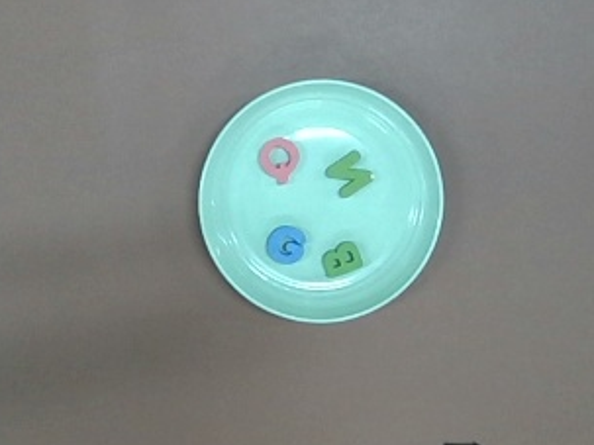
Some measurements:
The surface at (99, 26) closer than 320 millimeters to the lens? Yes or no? No.
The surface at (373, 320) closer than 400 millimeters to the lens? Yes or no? No.
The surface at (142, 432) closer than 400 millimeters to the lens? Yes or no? No.
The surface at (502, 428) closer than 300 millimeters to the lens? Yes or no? No.
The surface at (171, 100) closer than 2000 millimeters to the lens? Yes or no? Yes.
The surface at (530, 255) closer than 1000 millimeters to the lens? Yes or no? Yes.
